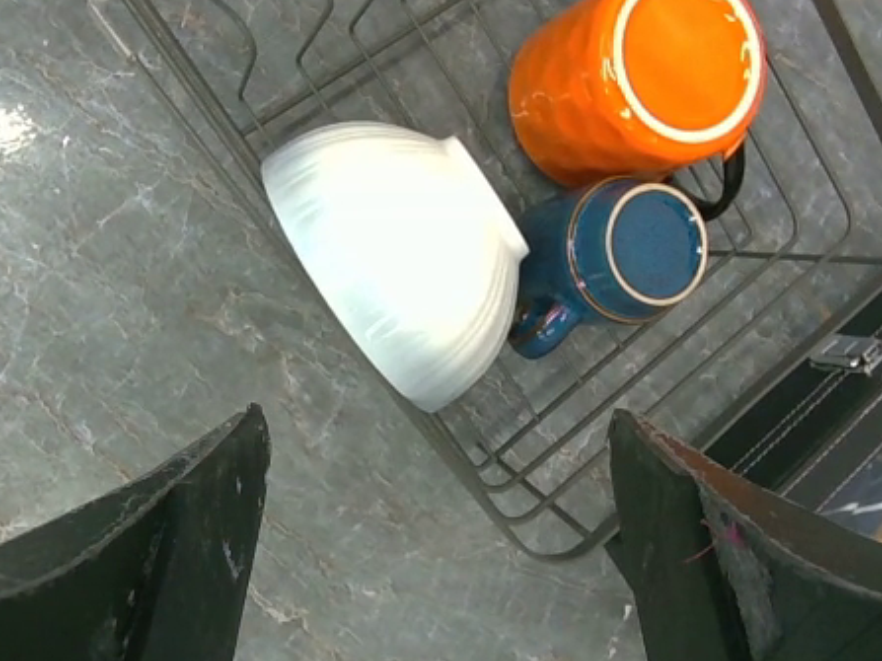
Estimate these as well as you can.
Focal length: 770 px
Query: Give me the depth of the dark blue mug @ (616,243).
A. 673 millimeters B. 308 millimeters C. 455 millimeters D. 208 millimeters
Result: B
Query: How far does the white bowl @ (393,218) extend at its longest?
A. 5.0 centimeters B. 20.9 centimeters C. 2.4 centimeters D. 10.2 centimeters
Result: D
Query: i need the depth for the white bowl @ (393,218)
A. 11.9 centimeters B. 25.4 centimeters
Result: B
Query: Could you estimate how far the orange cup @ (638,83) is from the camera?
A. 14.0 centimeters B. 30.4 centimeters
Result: B
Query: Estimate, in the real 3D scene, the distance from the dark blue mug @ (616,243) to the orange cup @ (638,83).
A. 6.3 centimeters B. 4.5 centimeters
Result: A
